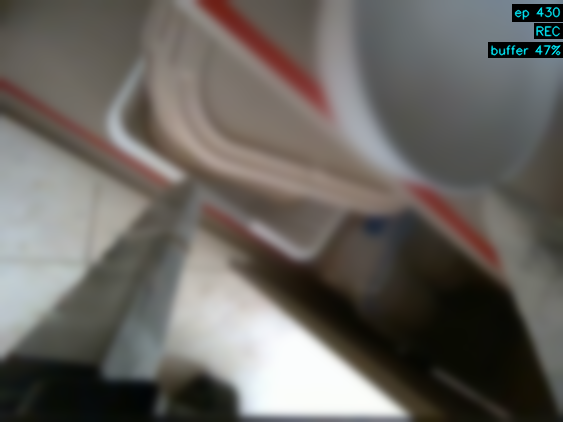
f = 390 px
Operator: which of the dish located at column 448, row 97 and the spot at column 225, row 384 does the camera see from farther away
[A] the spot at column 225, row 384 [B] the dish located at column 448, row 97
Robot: A
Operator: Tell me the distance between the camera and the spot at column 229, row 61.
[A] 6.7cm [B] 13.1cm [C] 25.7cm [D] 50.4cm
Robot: C
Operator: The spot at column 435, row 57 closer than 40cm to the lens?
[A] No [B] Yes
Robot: B
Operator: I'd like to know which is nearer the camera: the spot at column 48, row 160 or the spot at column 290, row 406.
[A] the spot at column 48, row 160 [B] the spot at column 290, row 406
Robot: A
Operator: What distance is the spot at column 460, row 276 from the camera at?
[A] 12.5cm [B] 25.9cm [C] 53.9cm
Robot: C
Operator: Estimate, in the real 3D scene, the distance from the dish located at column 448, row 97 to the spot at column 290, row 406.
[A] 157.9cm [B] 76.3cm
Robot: B
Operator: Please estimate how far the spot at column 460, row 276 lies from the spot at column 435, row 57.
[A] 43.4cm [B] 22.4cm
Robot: A
